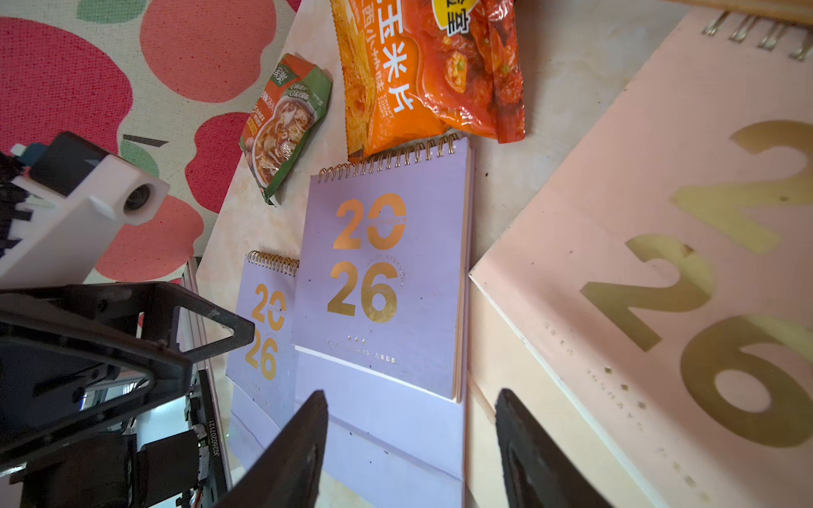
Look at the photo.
The horizontal and vertical correction to target the orange snack packet at (430, 60) is ten millimetres to the right and one hundred two millimetres up.
For alignment with the green packet at (292, 104), the direction of travel is left.
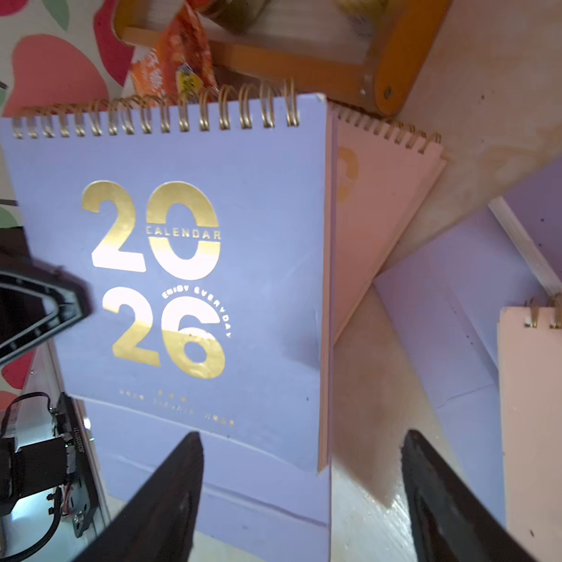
The horizontal and vertical correction to target the orange snack packet is one hundred seventeen millimetres to the left and one hundred twelve millimetres up.
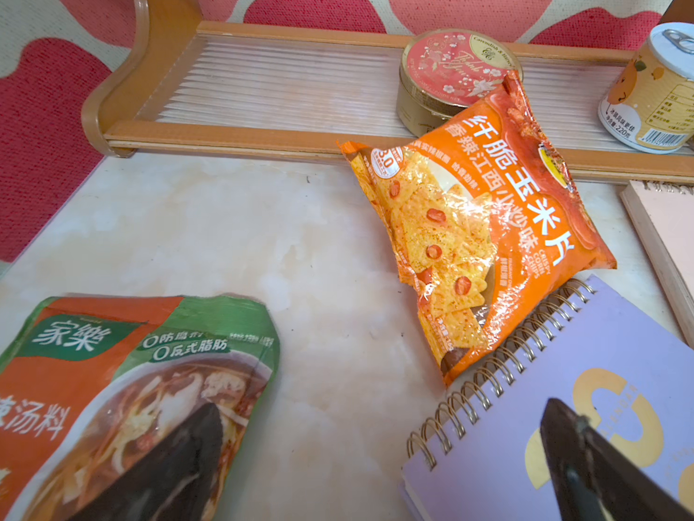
The horizontal and vertical correction to target the round tin at (690, 68) is two hundred twenty-five millimetres to the right and eighty-six millimetres up.
